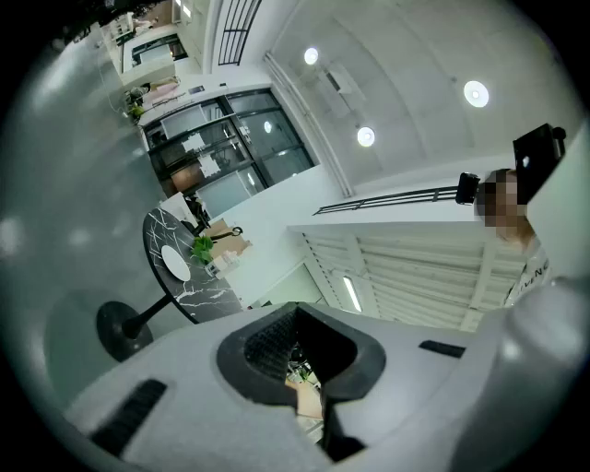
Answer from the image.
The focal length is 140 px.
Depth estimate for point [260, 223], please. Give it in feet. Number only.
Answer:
11.8
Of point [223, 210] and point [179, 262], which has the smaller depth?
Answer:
point [179, 262]
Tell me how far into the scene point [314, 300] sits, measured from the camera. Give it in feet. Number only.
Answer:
15.3
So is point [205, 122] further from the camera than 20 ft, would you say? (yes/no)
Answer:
No
